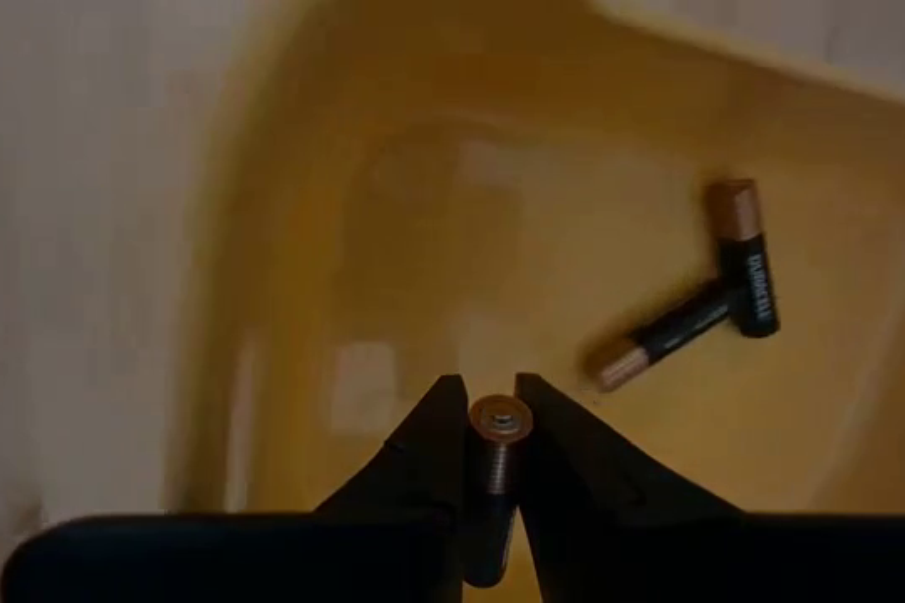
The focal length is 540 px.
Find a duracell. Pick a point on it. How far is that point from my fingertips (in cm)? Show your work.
Where the fingertips would meet: pixel (486, 401), depth ≈ 11.0 cm
Duracell: pixel (731, 195), depth ≈ 13.6 cm
Forward = object depth − fingertip depth = 13.6 − 11.0 = 2.6 cm
Right of the fingertips ≈ 6.4 cm
Down from the fingertips ≈ -4.7 cm
Distance = √(forward² + right² + down²) = √(2.6² + 6.4² + (-4.7)²) = 8.4 cm
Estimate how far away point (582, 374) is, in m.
0.150
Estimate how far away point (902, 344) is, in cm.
16.0
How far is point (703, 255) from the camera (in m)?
0.149
